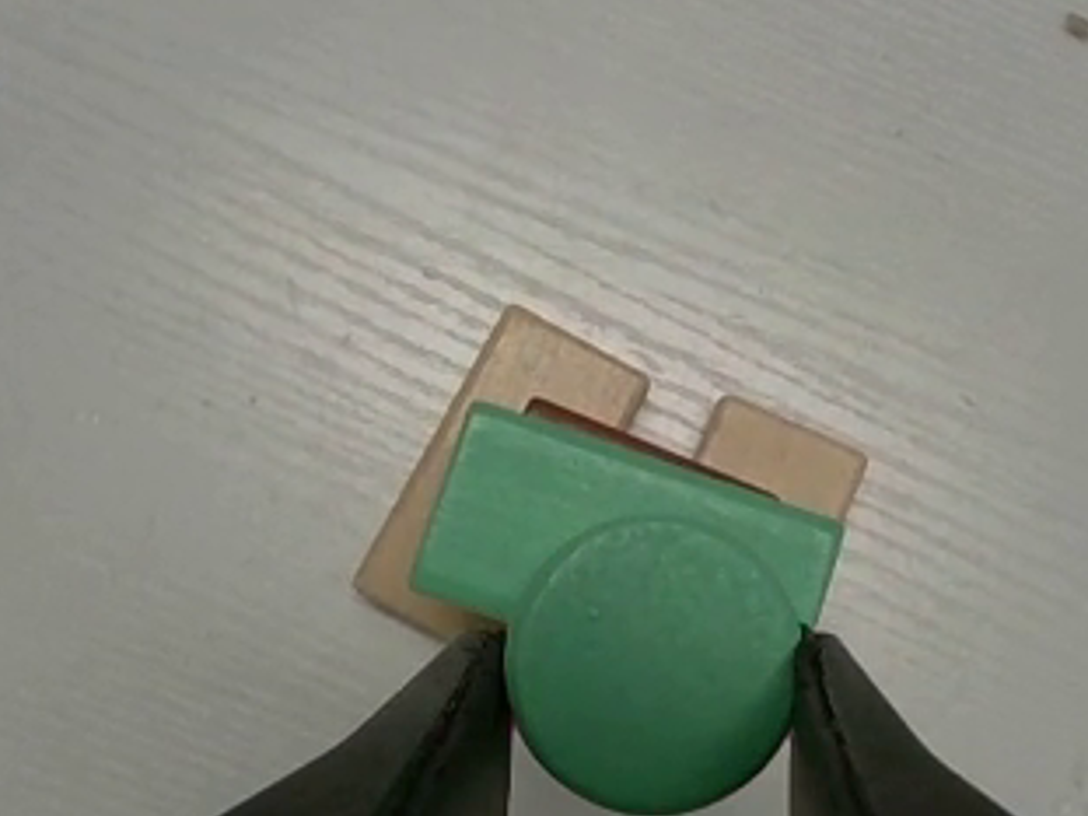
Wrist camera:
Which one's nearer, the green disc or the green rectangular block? The green disc
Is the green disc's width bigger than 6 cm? No
